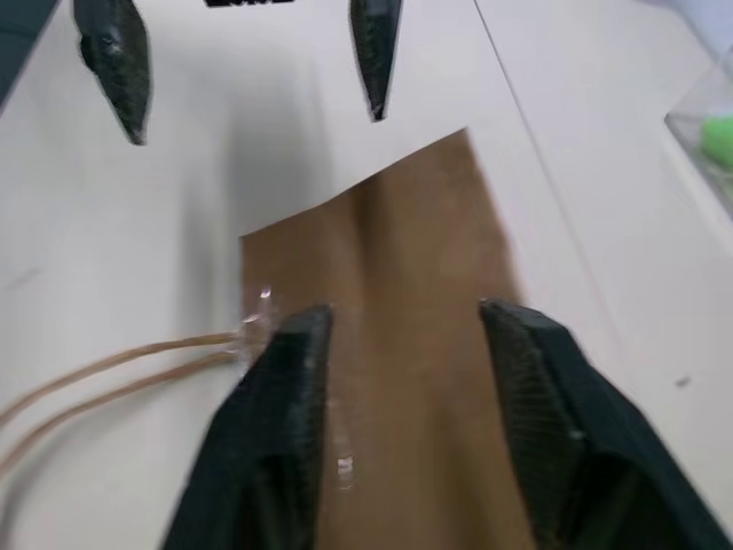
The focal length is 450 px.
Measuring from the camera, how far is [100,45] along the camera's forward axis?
120 millimetres

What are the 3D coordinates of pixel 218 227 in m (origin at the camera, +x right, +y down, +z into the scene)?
(-0.079, -0.026, 0.250)

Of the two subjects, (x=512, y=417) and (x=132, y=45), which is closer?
(x=512, y=417)

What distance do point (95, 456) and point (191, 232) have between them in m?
0.12

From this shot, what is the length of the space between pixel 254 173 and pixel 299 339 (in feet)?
0.72

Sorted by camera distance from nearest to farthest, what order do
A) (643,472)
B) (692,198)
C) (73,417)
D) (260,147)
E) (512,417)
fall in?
(643,472), (512,417), (73,417), (260,147), (692,198)

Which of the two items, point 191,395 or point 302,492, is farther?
point 191,395

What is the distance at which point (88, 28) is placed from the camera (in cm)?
12.0

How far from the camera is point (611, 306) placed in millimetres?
316

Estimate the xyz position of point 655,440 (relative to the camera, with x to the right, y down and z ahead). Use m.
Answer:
(0.041, 0.023, 0.062)

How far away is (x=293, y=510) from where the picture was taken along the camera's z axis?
64mm

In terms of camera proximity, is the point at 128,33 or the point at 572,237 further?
the point at 572,237

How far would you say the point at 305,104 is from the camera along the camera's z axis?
32.7cm

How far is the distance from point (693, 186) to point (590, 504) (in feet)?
1.60

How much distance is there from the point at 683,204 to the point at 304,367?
1.528 ft

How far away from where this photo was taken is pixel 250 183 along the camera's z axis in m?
0.27

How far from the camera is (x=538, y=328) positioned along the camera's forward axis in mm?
77

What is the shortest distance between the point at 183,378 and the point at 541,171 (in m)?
0.32

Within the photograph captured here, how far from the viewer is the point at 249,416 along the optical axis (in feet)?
0.21

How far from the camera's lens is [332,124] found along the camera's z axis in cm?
32.1

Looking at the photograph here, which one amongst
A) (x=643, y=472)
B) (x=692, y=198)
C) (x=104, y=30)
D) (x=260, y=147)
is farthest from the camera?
(x=692, y=198)

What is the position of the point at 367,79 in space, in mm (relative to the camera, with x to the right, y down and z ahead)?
(2, -59, 137)
